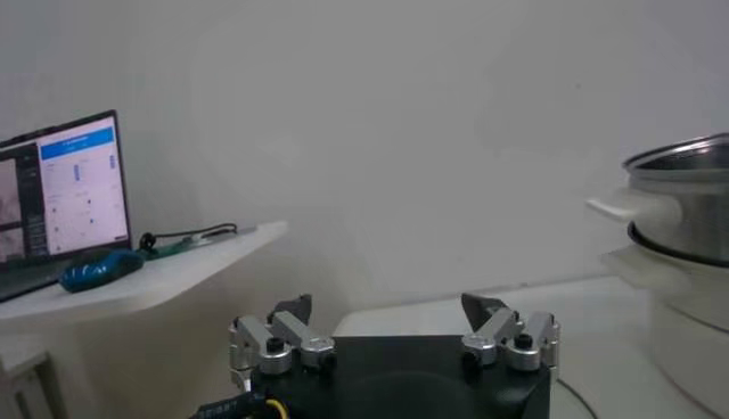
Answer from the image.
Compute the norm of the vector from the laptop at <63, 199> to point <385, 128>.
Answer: approximately 23.8 in
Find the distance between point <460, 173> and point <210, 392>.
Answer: approximately 30.2 in
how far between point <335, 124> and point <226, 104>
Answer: approximately 9.1 in
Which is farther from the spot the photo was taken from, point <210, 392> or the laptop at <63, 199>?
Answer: point <210, 392>
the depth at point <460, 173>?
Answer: approximately 26.5 in
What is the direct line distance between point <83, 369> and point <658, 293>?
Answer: approximately 48.6 in
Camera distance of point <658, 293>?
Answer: approximately 13.6 in
